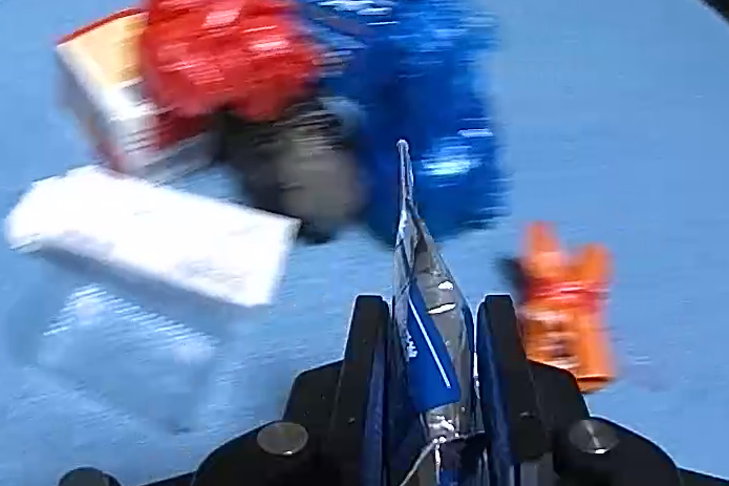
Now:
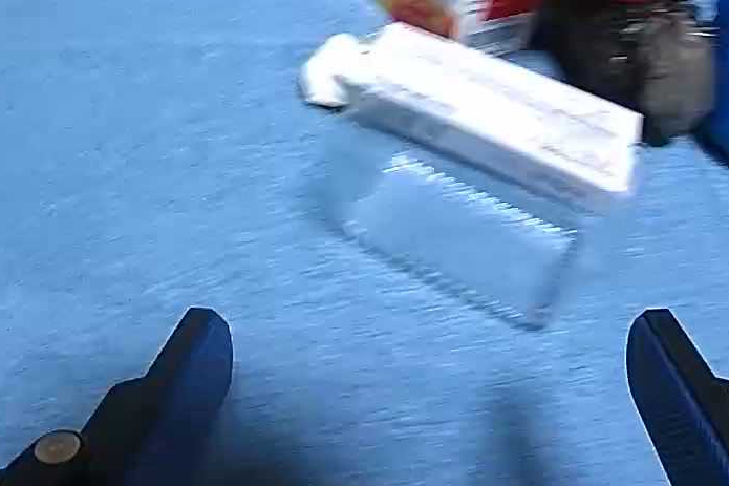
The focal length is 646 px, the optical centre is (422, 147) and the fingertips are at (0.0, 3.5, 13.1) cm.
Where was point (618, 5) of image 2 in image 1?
[255, 125]
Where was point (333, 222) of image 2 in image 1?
[27, 355]
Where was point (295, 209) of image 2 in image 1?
[0, 347]
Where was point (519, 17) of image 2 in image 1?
[190, 140]
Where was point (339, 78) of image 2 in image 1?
[27, 228]
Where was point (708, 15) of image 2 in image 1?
[343, 120]
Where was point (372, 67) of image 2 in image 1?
[55, 214]
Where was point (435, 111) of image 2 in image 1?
[97, 250]
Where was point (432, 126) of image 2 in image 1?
[98, 262]
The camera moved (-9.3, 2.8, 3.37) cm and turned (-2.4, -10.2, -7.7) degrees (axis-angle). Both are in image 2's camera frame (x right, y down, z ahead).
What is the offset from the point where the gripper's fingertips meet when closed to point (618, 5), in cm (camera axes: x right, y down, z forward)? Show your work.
Match in image 1: (255, 125)
Lens distortion: small
Corrected for the turn = (255, 125) rotated by (2.4, 10.2, 7.7) degrees = (379, 85)
Shift in x = 379 − 618 = -239 px
Pixels from centre = 379 − 422 = -43 px
Depth = (focal length × move right − pixels from centre × move ahead) ÷ shift = (646 × (-9.3) − (-43) × 3.37) ÷ (-239) = (-6007.8 − (-144.91)) ÷ (-239) = -5862.89 ÷ (-239) = 24.5 cm
Right of the camera ≈ 7.8 cm
Down from the camera ≈ -5.7 cm
Offset = (right, down, depth) − fingertips = (7.8, -5.7, 24.5) − (0.0, 3.5, 13.1) = (7.8, -9.2, 11.4) cm
Between the fingers? no
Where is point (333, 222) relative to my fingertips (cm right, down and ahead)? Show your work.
Match in image 1: (27, 355)
Lens distortion: too large to triangulate
Depth ≈ 19.8 cm
Right of the camera = (x − centre x) × depth ÷ focal length = (333 − 422) × 19.8 ÷ 646 = -2.7 cm
Down from the camera = (y − centre y) × depth ÷ focal length = (222 − 147) × 19.8 ÷ 646 = 2.3 cm
Offset = (right, down, depth) − fingertips = (-2.7, 2.3, 19.8) − (0.0, 3.5, 13.1) = (-2.7, -1.2, 6.7) cm
Between the fingers? no
